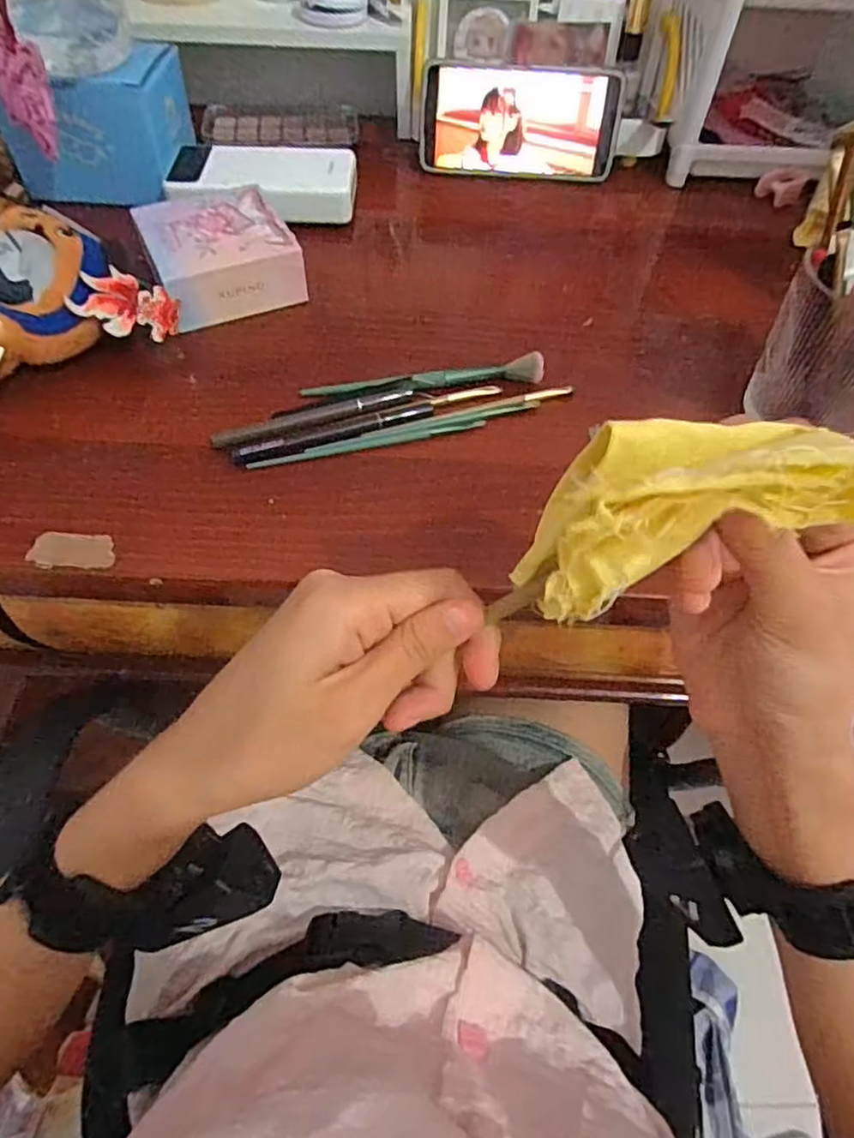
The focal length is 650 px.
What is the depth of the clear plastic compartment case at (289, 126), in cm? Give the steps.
Edges: (200, 125), (359, 127)
True span parallel to the image plane ≈ 14.7 cm
Apparent span = √((359 − 200)² + (127 − 125)²) = 159 px
Depth = focal length × true span ÷ apparent span = 650 × 14.7 ÷ 159 = 60.1 cm
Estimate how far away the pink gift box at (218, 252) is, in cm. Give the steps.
Edges: (156, 271), (295, 235)
True span parallel to the image plane ≈ 10.2 cm
Apparent span = √((295 − 156)² + (271 − 235)²) = 144 px
Depth = focal length × true span ÷ apparent span = 650 × 10.2 ÷ 144 = 46.0 cm
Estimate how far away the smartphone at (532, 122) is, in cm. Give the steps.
Edges: (422, 115), (619, 127)
True span parallel to the image plane ≈ 16.9 cm
Apparent span = √((619 − 422)² + (127 − 115)²) = 197 px
Depth = focal length × true span ÷ apparent span = 650 × 16.9 ÷ 197 = 55.8 cm
